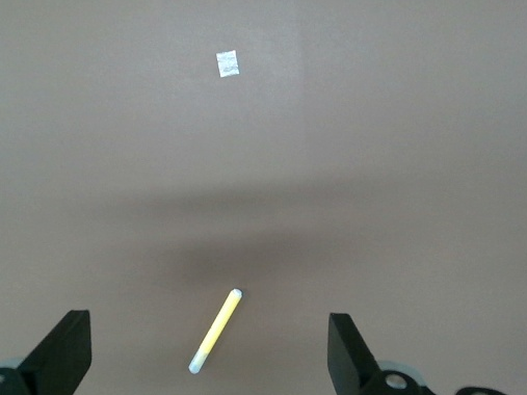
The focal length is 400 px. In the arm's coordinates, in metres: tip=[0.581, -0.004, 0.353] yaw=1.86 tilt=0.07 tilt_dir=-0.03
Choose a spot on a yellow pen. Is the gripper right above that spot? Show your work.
Yellow pen: at (214, 331)
Spot straight below the gripper: (234, 174)
Gap right in the image ≈ -0.029 m
Gap up in the image ≈ -0.207 m
Image right, in the arm's axes = (cos(yaw), sin(yaw)) = (cos(1.86), sin(1.86)) = (-0.285, 0.958)
Image up, in the arm's axes = (-sin(yaw), cos(yaw)) = (-0.958, -0.285)
Move = gap right · image right + gap up · image up = -0.029 · (-0.285, 0.958) + (-0.207) · (-0.958, -0.285) = (0.207, 0.031) m
New position = tip + move = (0.581, -0.004) + (0.207, 0.031) = (0.788, 0.027) m
Distance to move = √(0.207² + 0.031²) = 0.209 m
Lined up (within 0.02 m)? 0.209 ≥ 0.02, so no
